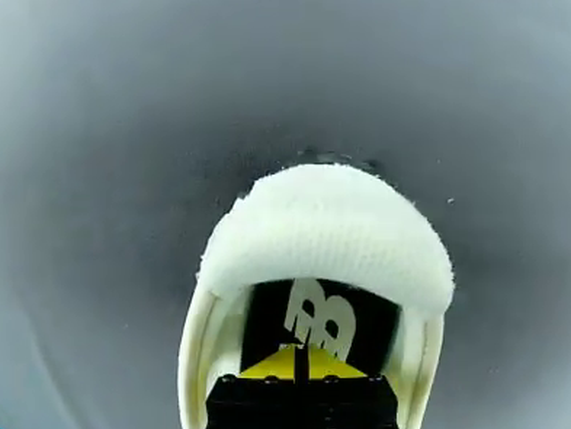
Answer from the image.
Tell me if the shoe @ column 321, row 259 is nearer to the camera than 3 centimetres.
No
Q: distance between pixel column 134, row 150 and the shoe @ column 321, row 259 in cm? Roughly is fine. Write numbers in words.
Fifteen centimetres
what depth is pixel column 526, row 332 at
In cm, please. Roughly is fine. Write numbers in words.
Fourteen centimetres
How far away does pixel column 134, row 150 sit from the point where this was shot in cm? Roughly is fine. Write numbers in words.
Seventeen centimetres
